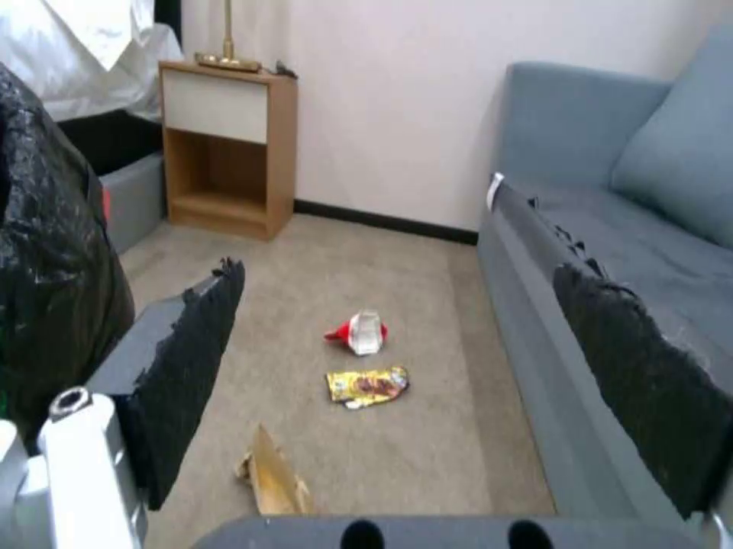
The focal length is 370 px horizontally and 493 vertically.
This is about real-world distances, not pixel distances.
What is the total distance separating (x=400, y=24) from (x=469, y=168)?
1.672 feet

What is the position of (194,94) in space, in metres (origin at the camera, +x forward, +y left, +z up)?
(1.262, 0.590, 0.463)

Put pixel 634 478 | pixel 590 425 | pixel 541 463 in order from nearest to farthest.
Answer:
pixel 634 478 → pixel 590 425 → pixel 541 463

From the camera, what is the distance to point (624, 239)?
0.780m

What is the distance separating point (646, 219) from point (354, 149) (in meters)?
1.046

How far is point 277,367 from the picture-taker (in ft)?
2.828

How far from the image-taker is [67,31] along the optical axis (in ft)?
3.042

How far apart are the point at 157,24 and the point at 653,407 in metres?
1.730

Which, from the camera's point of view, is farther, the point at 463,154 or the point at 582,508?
the point at 463,154

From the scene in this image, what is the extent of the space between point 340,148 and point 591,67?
1.000 meters

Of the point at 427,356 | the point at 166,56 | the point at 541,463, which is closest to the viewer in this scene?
the point at 541,463

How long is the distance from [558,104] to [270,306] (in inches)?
44.00

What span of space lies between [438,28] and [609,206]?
79.9cm

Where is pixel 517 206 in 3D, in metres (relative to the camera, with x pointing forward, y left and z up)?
(0.993, -0.400, 0.138)

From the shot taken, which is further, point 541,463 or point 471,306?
point 471,306

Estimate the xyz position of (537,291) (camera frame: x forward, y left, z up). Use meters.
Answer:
(0.791, -0.361, -0.027)

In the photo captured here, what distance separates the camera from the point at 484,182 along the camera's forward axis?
157.4cm

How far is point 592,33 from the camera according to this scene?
1371 millimetres

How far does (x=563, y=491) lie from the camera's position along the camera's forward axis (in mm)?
612

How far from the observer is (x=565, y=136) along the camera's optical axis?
1.328 meters

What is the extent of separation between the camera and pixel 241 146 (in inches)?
62.41

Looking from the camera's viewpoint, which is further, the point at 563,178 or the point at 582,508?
the point at 563,178

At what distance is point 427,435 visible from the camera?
760mm
